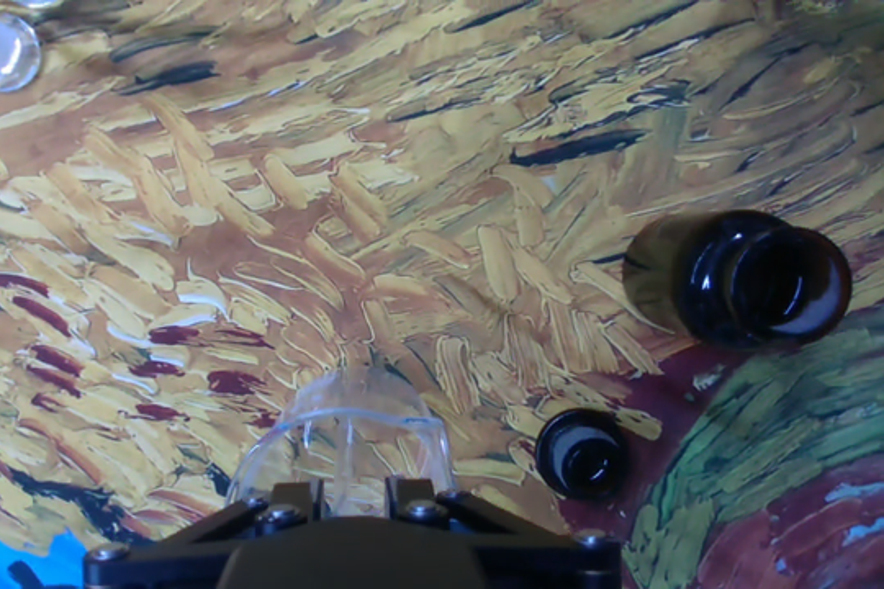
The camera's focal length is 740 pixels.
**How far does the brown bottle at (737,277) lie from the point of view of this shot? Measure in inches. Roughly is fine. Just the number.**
10

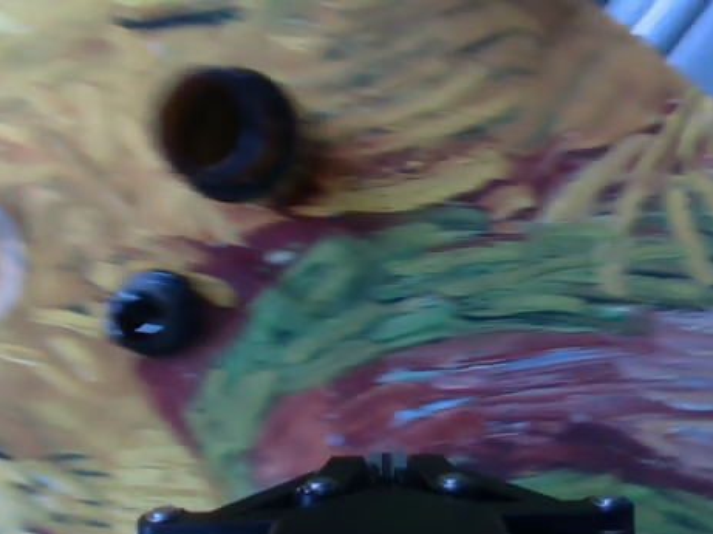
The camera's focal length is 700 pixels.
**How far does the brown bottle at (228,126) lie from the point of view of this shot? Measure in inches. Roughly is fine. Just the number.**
10

